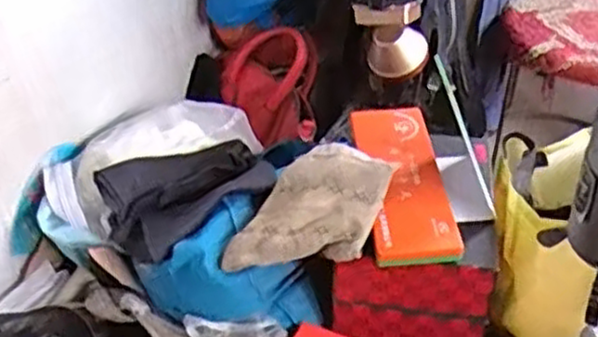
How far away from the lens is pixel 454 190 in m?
0.829

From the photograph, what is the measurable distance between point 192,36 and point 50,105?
273mm

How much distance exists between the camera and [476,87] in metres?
1.036

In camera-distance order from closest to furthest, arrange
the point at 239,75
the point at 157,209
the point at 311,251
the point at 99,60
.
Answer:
the point at 311,251
the point at 157,209
the point at 99,60
the point at 239,75

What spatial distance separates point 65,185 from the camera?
83.8 centimetres

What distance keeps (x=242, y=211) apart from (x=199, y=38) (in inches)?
15.13

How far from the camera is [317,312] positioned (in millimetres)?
854

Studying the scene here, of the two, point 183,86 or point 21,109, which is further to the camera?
point 183,86

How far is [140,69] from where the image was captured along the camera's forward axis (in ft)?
3.280

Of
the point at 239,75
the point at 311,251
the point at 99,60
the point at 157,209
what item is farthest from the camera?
the point at 239,75

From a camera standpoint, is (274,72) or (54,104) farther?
(274,72)

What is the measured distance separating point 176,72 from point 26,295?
37.4cm

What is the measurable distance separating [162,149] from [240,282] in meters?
0.201

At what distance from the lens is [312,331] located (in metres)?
0.795

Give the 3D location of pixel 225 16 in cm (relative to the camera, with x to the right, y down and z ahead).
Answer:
(-10.4, -21.5, 105.5)

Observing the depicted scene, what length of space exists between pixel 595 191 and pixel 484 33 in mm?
688

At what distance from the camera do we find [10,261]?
2.727 ft

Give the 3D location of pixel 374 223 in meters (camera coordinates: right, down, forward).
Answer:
(0.074, 0.054, 0.730)

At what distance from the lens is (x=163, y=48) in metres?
1.029

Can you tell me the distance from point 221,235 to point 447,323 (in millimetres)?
251

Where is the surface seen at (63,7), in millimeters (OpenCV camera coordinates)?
(-259, -177, 830)

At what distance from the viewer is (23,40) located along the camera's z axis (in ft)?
2.625
